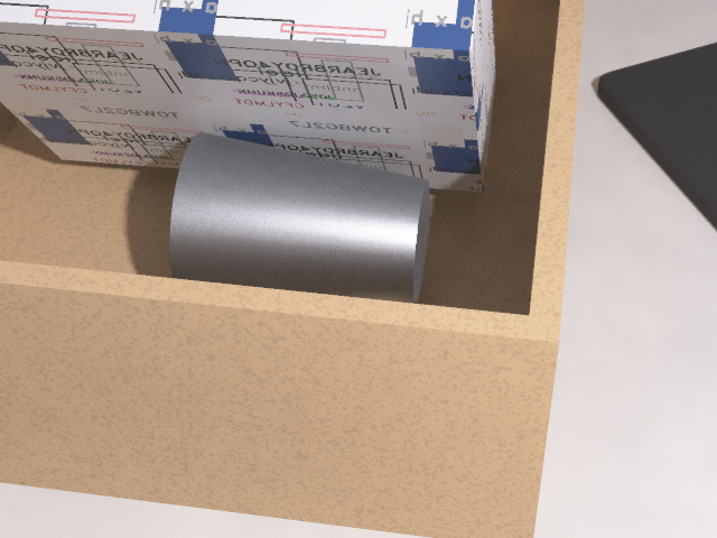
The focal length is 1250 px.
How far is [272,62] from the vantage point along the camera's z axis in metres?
0.471

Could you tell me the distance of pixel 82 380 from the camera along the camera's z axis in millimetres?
451

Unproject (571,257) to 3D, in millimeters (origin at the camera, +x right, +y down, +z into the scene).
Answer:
(101, -6, 592)

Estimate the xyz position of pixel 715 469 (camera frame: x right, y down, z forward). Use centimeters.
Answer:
(14.4, 8.1, 50.4)

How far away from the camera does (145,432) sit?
46.7 centimetres

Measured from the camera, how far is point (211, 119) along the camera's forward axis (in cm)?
54.1

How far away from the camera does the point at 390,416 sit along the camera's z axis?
17.16 inches

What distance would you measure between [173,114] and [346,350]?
17.5cm

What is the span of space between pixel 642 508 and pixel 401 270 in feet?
0.444

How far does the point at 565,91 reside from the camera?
48.6 centimetres

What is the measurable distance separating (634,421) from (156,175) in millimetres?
270

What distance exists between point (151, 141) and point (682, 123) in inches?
10.61

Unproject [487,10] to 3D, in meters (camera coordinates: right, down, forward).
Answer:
(0.052, -0.105, 0.507)

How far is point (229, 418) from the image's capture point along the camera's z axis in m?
0.452

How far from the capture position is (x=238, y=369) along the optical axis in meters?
0.432

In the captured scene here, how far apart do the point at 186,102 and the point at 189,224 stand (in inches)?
2.04

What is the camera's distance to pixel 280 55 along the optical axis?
0.464 metres
